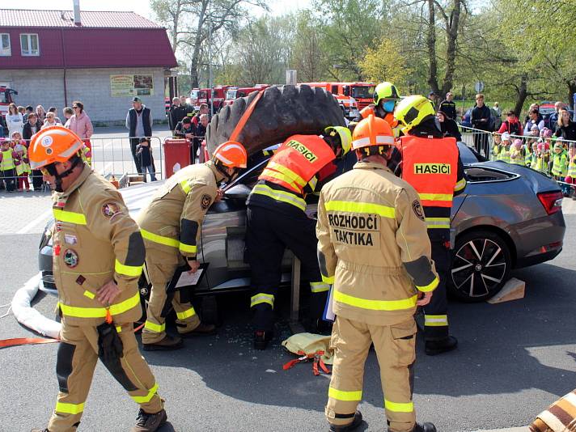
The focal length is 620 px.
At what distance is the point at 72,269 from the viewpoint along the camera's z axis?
11.7 feet

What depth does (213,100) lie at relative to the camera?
36.0 meters

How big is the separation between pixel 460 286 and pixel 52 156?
4.05m

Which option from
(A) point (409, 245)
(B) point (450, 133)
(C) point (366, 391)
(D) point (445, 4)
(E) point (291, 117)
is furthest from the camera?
(D) point (445, 4)

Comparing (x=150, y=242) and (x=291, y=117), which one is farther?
(x=291, y=117)

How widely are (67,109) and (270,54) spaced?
127 ft

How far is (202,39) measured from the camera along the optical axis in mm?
50152

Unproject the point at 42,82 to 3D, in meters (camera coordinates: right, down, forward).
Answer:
(-14.74, -7.99, 37.53)

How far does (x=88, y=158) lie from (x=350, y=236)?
10.2 meters

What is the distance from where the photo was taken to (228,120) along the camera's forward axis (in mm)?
6796

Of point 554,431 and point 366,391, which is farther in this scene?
point 366,391

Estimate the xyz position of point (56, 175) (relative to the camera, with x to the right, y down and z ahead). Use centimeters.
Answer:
(-131, -23, 352)

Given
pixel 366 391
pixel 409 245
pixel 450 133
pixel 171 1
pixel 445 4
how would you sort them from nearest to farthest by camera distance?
1. pixel 409 245
2. pixel 366 391
3. pixel 450 133
4. pixel 445 4
5. pixel 171 1

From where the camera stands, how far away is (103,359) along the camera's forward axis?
3.63m

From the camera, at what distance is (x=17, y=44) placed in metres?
36.7

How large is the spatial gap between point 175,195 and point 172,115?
475 inches

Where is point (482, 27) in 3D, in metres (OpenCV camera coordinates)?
(11.23, -10.90, 35.96)

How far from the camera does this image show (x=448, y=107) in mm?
16640

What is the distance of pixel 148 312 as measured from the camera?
510 cm

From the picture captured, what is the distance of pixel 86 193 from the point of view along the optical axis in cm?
351

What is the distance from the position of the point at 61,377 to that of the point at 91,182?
1134 millimetres

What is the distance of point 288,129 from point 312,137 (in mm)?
1330

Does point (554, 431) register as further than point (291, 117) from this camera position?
No
